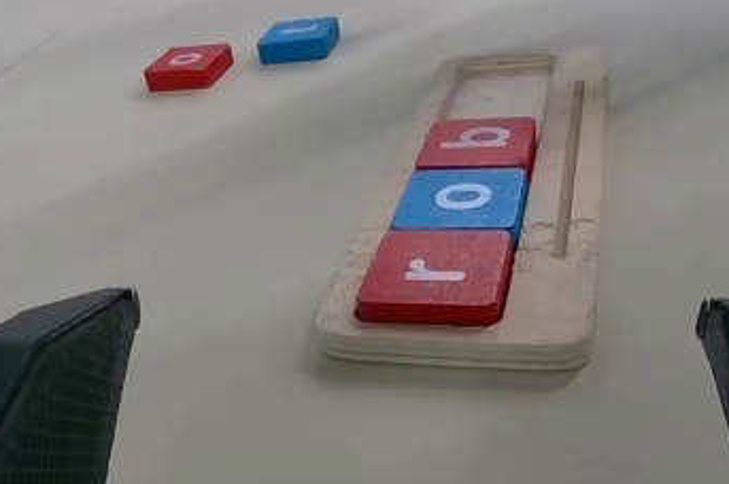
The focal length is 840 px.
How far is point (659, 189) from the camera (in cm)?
24.5
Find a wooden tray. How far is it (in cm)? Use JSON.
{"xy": [543, 332], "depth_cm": 18.5}
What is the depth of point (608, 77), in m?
0.315
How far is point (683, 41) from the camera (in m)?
0.332
